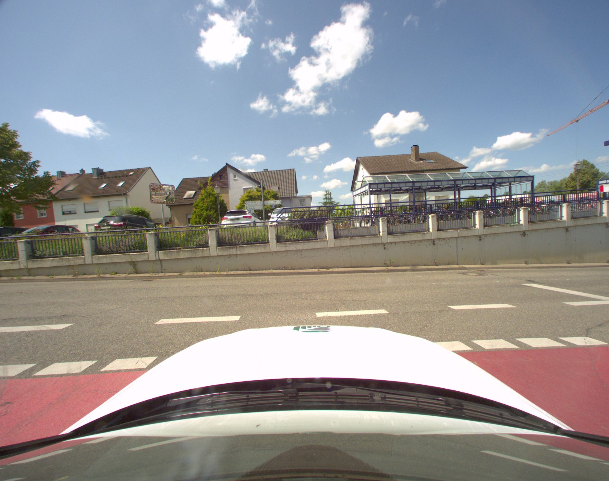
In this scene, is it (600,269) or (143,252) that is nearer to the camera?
(143,252)

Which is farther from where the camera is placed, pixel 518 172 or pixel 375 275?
pixel 518 172

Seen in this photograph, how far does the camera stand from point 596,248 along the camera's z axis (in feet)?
40.7

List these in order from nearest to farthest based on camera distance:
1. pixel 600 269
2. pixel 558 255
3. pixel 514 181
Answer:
pixel 600 269, pixel 558 255, pixel 514 181

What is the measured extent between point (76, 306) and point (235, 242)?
17.6 ft

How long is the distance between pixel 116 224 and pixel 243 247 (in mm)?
8185

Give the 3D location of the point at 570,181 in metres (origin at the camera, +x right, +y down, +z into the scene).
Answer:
(63.07, -13.72, 54.98)

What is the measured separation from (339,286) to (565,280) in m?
8.18

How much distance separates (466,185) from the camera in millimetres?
14848

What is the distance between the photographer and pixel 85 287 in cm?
771

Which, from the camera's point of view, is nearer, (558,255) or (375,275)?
(375,275)

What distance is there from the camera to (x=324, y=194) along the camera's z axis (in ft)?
175

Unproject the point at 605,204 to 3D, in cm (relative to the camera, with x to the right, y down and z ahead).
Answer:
(1600, -182, 1227)

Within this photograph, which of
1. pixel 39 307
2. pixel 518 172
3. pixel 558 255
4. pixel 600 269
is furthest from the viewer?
pixel 518 172

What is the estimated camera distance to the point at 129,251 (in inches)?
383

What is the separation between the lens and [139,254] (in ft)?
31.5

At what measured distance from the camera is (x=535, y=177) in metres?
14.6

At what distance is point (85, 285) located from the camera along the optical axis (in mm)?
8242

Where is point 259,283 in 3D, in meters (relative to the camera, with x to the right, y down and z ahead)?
(-1.72, 1.53, 7.97)

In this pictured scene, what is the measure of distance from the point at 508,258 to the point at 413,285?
8.17m

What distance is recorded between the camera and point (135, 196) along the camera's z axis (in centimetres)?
3260

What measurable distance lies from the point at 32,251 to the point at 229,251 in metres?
8.18

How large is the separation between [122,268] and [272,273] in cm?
638
